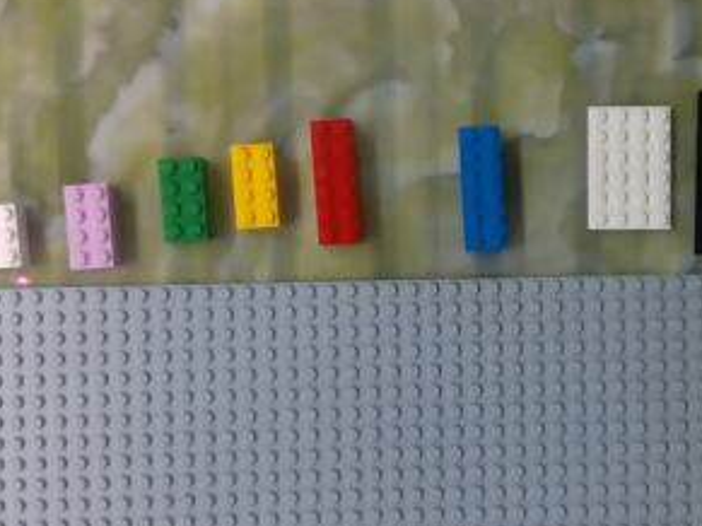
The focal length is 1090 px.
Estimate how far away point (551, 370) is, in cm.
42.2
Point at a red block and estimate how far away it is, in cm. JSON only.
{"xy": [336, 184], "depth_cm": 41.3}
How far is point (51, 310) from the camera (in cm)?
41.8
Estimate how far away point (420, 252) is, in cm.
42.4
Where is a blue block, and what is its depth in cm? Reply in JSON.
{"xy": [481, 165], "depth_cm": 41.4}
